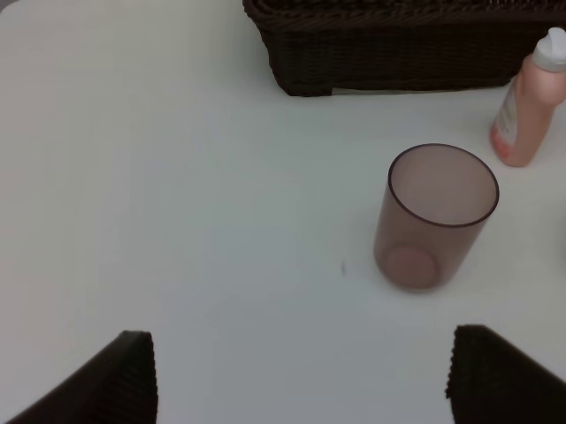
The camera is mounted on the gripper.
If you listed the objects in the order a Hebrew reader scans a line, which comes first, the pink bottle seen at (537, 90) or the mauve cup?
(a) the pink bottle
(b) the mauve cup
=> (a) the pink bottle
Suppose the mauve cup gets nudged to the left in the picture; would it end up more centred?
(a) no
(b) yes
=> (b) yes
